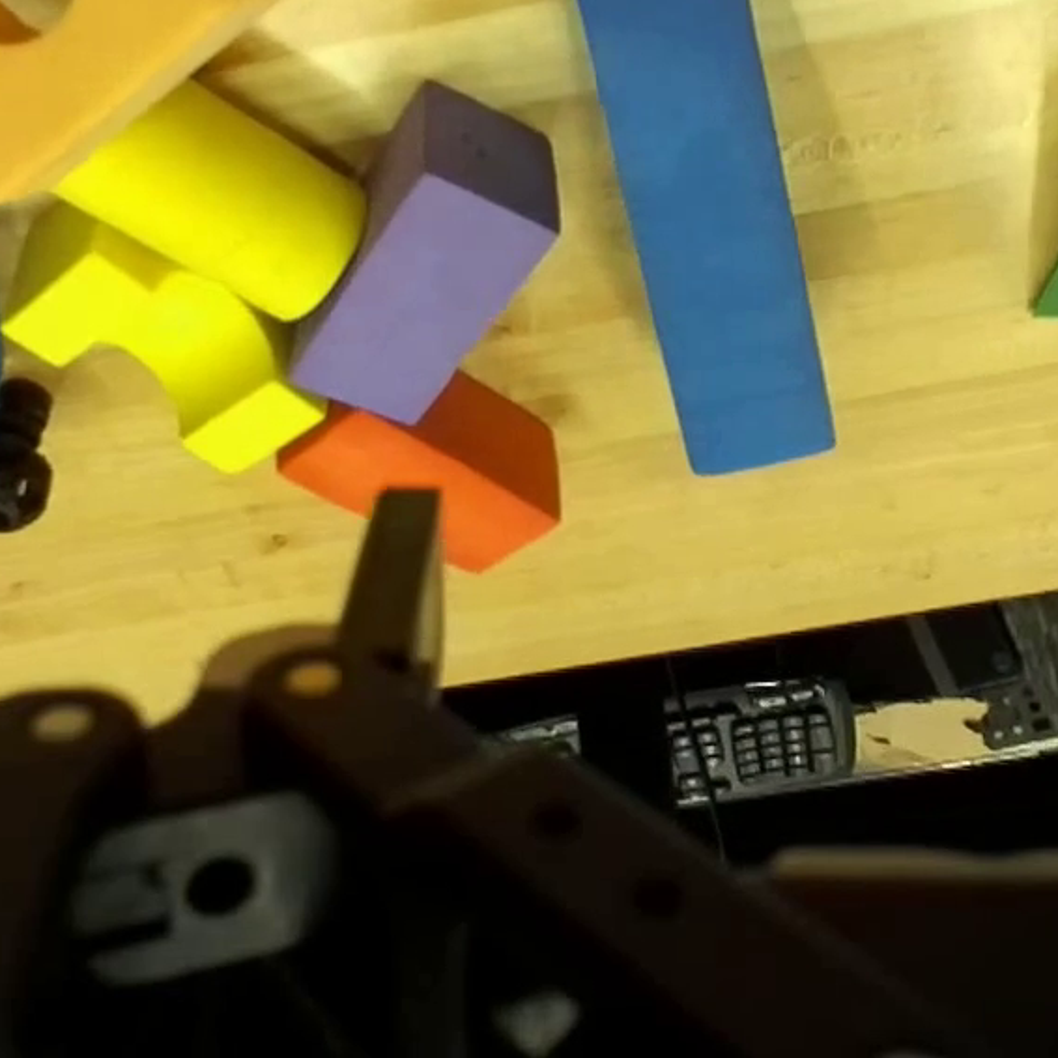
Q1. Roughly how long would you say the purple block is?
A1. 8 cm

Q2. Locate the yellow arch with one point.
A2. column 193, row 348

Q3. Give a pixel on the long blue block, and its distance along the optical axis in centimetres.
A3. column 700, row 163, 31 cm

